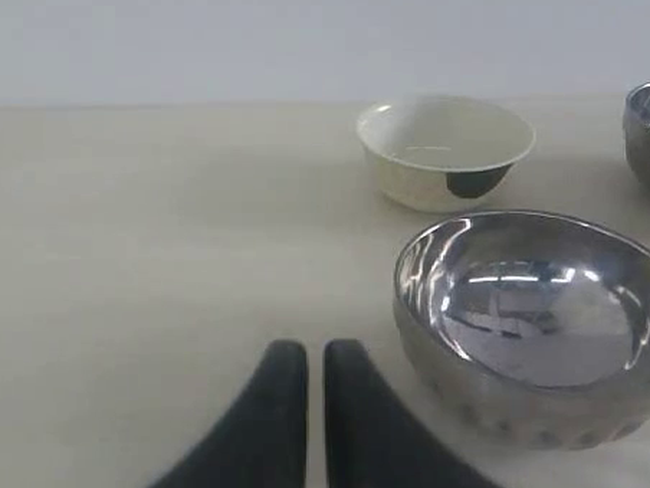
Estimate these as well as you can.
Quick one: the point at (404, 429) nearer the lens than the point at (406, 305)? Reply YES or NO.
YES

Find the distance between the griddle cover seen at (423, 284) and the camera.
This photo doesn't show any griddle cover.

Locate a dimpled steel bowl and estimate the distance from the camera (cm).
(548, 324), 34.5 cm

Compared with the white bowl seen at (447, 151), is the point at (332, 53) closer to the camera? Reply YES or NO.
NO

